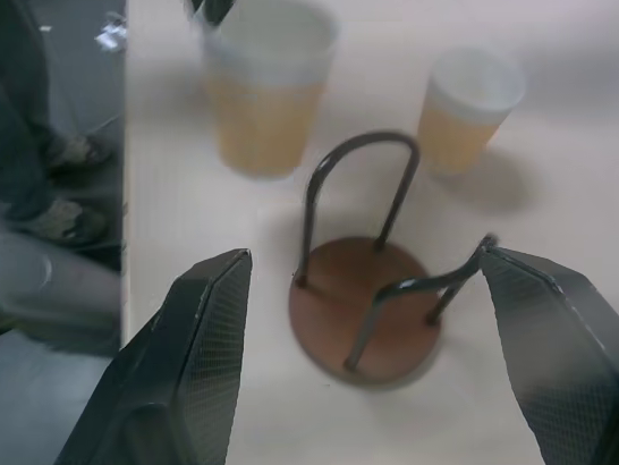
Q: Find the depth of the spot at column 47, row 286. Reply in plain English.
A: The camera is 436 millimeters from the spot at column 47, row 286.
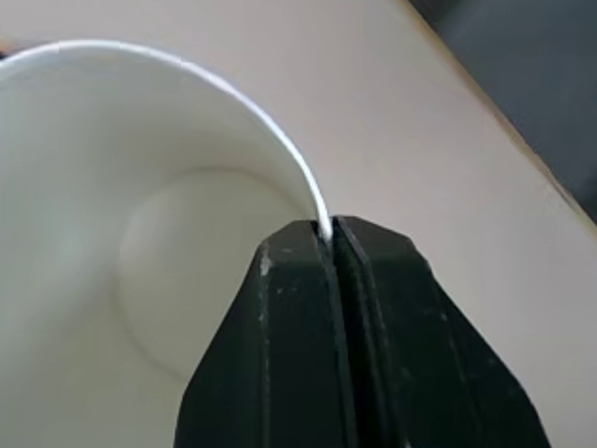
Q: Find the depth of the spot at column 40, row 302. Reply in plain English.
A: The camera is 150 millimeters from the spot at column 40, row 302.
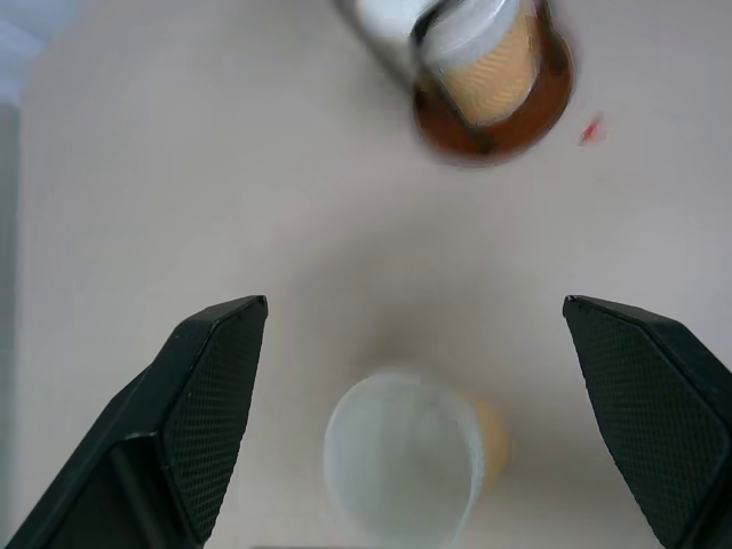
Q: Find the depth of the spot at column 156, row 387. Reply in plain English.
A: The camera is 63 millimeters from the spot at column 156, row 387.
